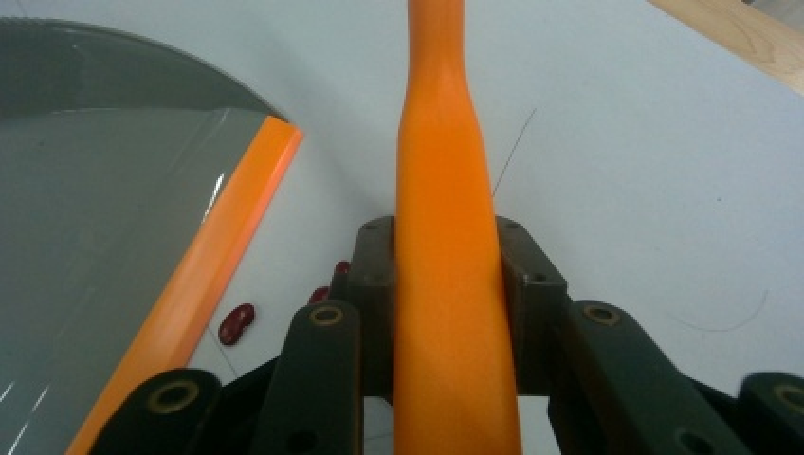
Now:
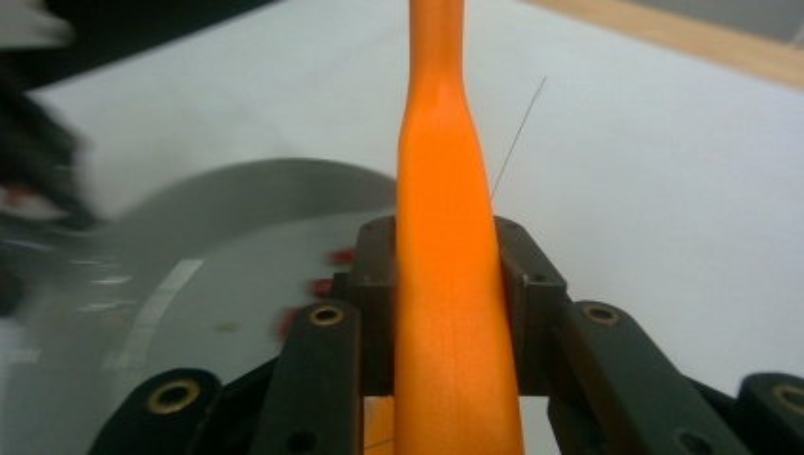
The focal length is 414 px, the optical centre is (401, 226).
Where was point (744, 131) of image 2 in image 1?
[631, 66]
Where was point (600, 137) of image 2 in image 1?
[483, 53]
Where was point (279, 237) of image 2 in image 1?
[77, 130]
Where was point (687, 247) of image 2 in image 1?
[537, 184]
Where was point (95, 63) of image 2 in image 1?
out of view
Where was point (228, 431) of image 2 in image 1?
on the gripper
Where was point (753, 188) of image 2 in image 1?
[621, 128]
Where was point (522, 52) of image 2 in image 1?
out of view
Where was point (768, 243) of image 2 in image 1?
[616, 187]
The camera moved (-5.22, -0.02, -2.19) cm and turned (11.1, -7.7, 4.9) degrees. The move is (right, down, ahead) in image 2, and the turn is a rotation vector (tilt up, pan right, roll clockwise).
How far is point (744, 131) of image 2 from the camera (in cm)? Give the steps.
Same point in image 1: (631, 66)
Lens distortion: small
Corrected for the turn = (631, 66) rotated by (-11.1, 7.7, -4.9) degrees = (681, 122)
Shift in x = 681 - 744 = -63 px
Pixels from centre = 681 - 401 = 280 px
Depth = (focal length × move right - pixels from centre × move ahead) / shift = (414 × (-5.22) - 280 × (-2.19)) / (-63) = (-2161.08 - (-613.2)) / (-63) = -1547.88 / (-63) = 24.6 cm
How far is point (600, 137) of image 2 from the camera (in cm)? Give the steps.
Same point in image 1: (483, 53)
Lens distortion: small
Corrected for the turn = (483, 53) rotated by (-11.1, 7.7, -4.9) degrees = (524, 129)
Shift in x = 524 - 600 = -76 px
Pixels from centre = 524 - 401 = 123 px
Depth = (focal length × move right - pixels from centre × move ahead) / shift = (414 × (-5.22) - 123 × (-2.19)) / (-76) = (-2161.08 - (-269.37)) / (-76) = -1891.71 / (-76) = 24.9 cm
